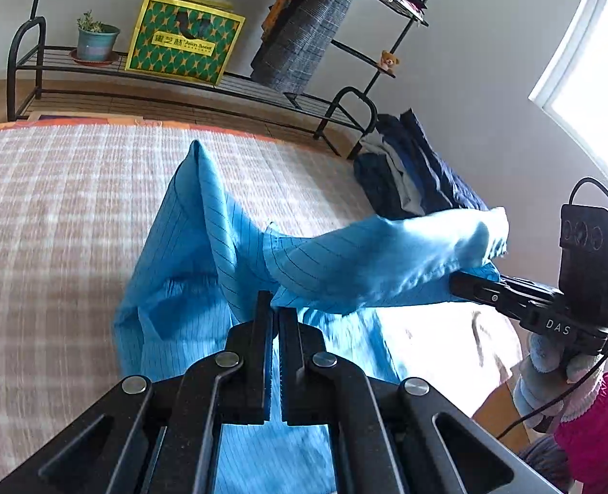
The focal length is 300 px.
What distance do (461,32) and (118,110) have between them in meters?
1.747

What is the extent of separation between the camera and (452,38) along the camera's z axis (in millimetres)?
1192

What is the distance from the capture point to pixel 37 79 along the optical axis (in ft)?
2.203

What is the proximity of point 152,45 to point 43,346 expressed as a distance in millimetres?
900

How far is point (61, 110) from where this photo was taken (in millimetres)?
741

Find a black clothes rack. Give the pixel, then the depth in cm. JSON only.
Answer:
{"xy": [240, 89], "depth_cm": 101.8}

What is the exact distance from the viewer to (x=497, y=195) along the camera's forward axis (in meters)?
1.147

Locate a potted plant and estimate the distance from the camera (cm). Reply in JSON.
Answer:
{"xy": [97, 39], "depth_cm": 58.6}

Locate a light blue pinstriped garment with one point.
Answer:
[195, 287]

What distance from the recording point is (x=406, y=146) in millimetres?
582

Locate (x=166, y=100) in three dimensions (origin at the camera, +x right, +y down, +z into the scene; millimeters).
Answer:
(-583, -631, 1073)

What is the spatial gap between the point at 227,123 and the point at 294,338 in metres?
1.269

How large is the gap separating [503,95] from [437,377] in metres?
1.360

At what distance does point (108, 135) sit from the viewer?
1.276ft

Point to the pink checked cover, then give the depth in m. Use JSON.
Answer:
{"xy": [32, 220], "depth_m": 0.243}

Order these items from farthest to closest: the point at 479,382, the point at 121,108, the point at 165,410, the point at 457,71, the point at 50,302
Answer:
the point at 457,71, the point at 121,108, the point at 479,382, the point at 50,302, the point at 165,410

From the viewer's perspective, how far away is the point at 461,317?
20.95 inches

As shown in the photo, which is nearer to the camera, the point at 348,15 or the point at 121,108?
the point at 121,108

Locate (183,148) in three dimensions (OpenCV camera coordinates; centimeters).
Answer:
(-20.2, -16.7, 45.4)

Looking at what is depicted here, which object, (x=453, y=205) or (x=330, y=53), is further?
(x=330, y=53)

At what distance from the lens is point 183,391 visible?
2.52 inches
